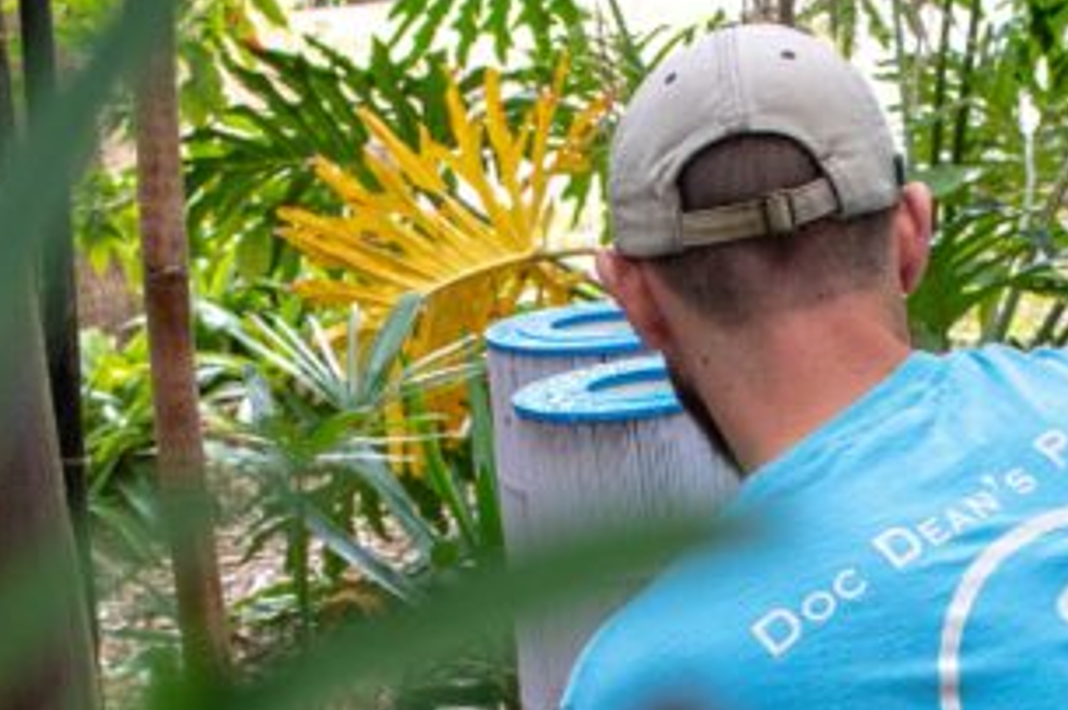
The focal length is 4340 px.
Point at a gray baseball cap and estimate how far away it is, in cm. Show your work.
Pixel: (747, 106)
Endpoints: (611, 173), (877, 106)
Size in pixels = √((877 - 611)² + (173 - 106)²) = 274 px
True size ≈ 18.0 cm
Depth = focal length · true size / size in pixels = 4340 · 18.0 / 274 = 285.1 cm
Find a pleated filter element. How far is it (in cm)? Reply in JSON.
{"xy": [583, 494], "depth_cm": 344.2}
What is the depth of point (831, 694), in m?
2.658
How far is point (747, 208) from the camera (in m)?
2.812
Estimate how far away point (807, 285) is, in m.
2.848
